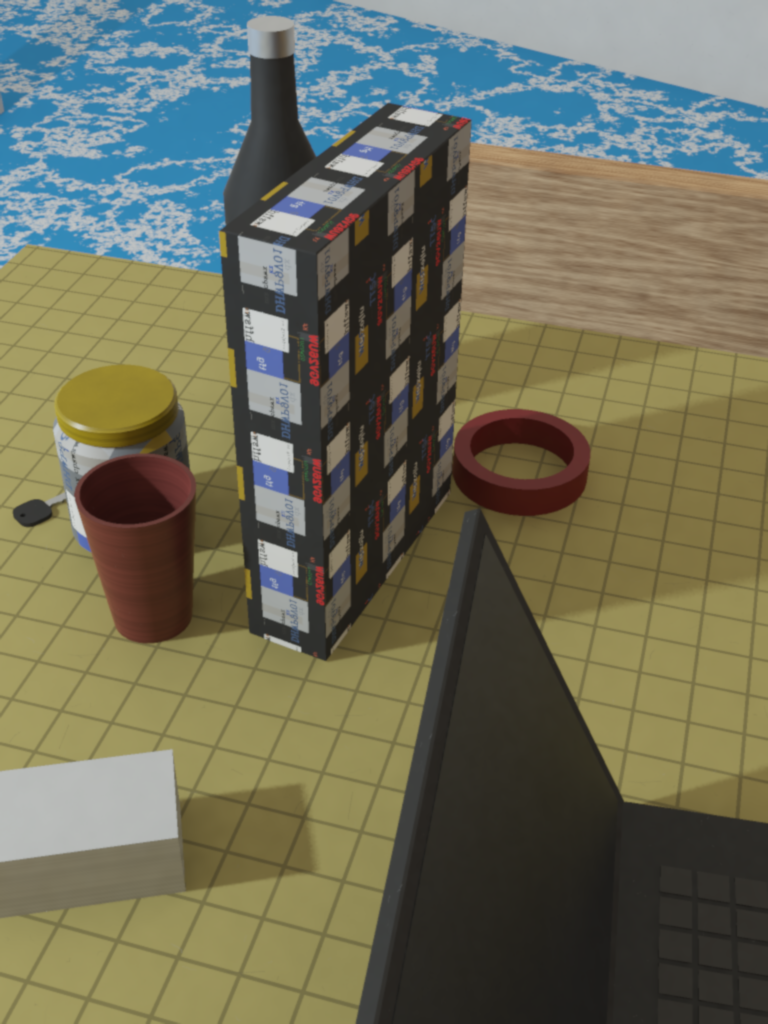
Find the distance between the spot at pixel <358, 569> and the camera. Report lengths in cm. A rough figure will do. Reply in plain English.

Close to 79 cm.

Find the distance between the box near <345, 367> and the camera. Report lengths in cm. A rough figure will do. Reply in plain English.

Close to 68 cm.

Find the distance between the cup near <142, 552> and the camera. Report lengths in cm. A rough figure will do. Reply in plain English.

Close to 74 cm.

